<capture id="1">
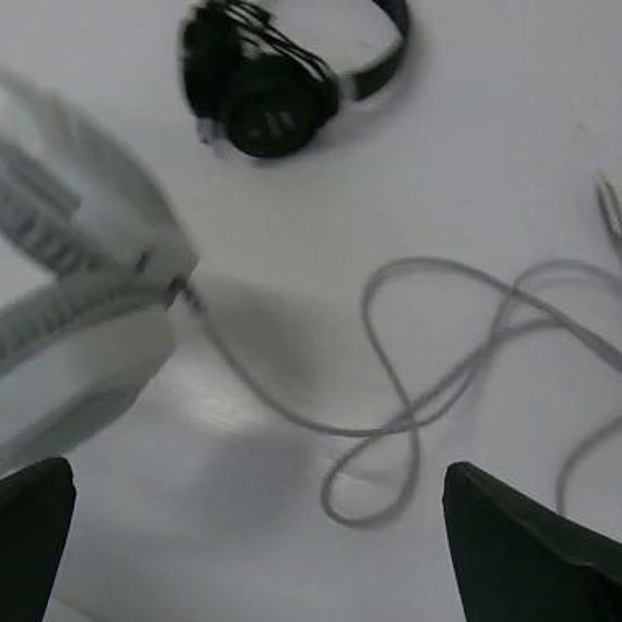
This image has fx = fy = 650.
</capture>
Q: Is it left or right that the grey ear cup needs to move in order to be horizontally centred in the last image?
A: right
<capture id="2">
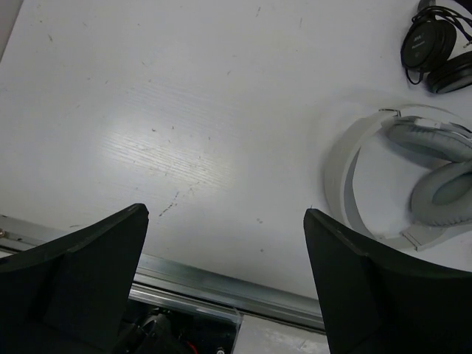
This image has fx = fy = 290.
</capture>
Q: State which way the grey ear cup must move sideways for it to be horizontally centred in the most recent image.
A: left
